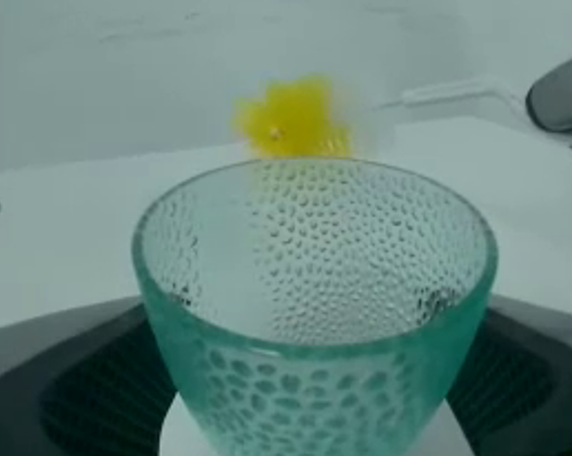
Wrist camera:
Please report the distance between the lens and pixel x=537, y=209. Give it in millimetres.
It's about 292 millimetres away.
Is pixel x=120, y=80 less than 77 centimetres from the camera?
yep
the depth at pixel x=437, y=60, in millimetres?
That's 709 millimetres.
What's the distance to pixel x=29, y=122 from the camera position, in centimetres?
About 47.6 centimetres.
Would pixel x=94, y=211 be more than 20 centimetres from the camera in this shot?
yep
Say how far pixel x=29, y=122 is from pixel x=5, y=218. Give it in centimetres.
Somewhere around 32.3 centimetres.
